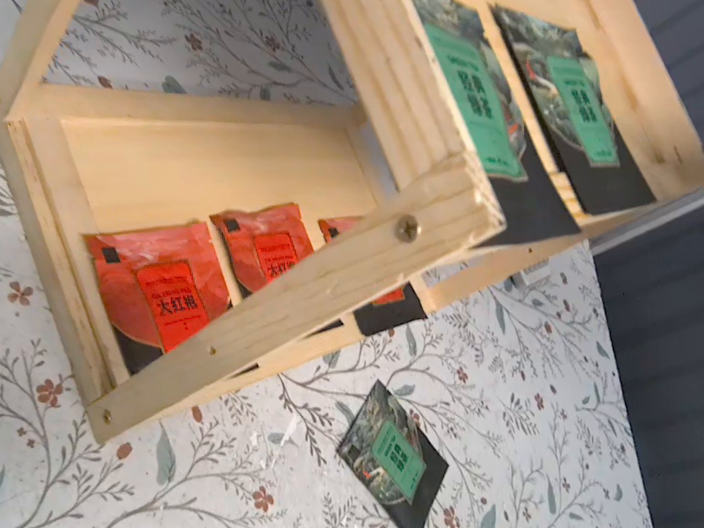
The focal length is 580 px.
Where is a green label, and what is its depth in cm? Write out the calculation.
Pixel: (569, 76)
Endpoints: (562, 57), (610, 165)
Apparent size = √((610 - 562)² + (165 - 57)²) = 118 px
Actual size ≈ 5.0 cm
Depth = focal length × actual size / apparent size = 580 × 5.0 / 118 = 24.6 cm
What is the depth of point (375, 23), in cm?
14.7
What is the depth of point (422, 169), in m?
0.145
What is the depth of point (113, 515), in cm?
28.9
